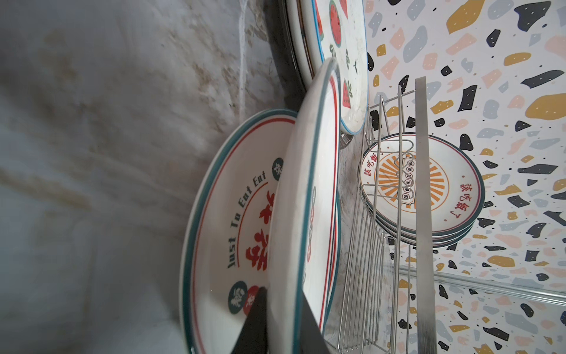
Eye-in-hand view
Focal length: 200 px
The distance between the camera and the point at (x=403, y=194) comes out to 32.9 cm.
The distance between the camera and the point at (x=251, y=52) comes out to 15.3 cm.
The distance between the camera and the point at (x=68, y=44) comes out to 7.4 cm.
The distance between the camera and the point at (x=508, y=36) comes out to 36.9 cm.
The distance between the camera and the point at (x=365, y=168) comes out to 35.7 cm.
